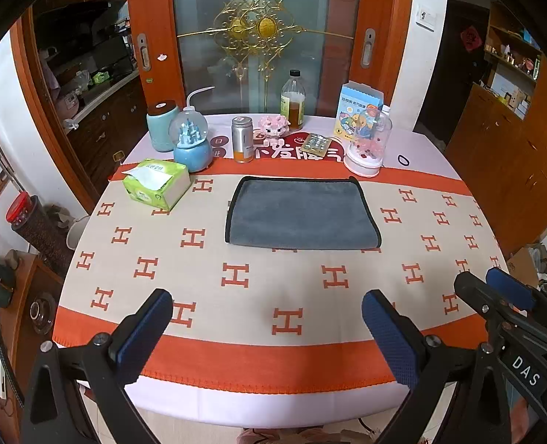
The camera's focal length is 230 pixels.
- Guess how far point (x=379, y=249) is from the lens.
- 42.1 cm
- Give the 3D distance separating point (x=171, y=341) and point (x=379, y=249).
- 41.6 cm
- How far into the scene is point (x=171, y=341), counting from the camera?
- 29.5 cm
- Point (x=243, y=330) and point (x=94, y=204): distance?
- 137.2 cm
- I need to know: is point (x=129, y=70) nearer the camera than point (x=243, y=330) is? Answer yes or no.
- no
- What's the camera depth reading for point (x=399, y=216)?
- 47.9 cm
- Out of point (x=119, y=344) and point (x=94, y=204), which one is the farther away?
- point (x=94, y=204)
